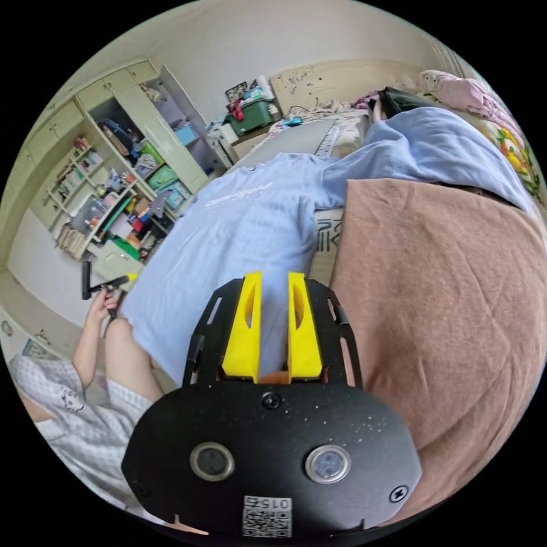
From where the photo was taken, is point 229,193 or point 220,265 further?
point 229,193

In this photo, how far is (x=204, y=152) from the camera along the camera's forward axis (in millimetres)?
2386

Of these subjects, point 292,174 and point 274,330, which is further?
point 292,174

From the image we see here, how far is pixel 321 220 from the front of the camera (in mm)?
300

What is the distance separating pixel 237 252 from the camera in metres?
0.306

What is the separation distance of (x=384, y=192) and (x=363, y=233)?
0.074 metres

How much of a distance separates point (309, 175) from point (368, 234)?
1.073ft

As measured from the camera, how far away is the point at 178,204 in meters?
2.215

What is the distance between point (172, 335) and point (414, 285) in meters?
0.384

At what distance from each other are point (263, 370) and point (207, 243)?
330 mm

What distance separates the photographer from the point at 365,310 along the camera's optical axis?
0.427 feet

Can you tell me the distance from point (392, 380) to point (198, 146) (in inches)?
142.22

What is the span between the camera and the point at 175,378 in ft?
0.802

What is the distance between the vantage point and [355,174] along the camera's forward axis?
0.853 feet

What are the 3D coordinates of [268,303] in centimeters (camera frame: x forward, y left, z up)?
(23.8, 0.5, -4.0)

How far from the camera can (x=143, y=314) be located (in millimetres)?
364

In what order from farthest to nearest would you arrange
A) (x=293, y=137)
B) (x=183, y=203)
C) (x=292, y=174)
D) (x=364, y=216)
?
(x=183, y=203) > (x=293, y=137) > (x=292, y=174) > (x=364, y=216)

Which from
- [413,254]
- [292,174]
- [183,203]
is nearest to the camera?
[413,254]

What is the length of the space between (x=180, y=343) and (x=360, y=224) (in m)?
0.346

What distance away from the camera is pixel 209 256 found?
0.352m

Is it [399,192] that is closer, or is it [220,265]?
[399,192]

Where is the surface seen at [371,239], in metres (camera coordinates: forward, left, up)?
(0.152, -0.109, 0.041)

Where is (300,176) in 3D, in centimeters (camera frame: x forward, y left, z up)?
(39.8, -8.3, 28.2)
